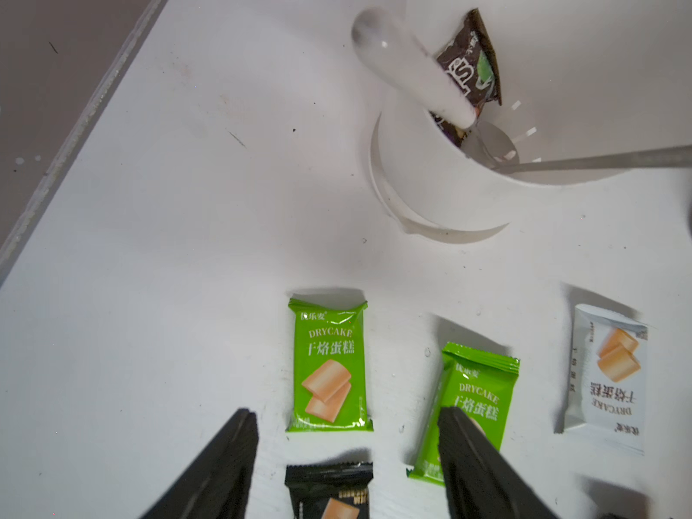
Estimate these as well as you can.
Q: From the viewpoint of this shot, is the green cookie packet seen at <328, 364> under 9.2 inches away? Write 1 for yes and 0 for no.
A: 1
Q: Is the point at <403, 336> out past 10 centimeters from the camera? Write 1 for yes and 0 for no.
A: 1
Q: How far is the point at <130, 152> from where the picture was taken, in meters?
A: 0.212
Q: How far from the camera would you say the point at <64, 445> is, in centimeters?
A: 18.0
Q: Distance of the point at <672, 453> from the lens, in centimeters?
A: 19.5
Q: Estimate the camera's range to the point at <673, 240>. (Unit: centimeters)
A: 21.9
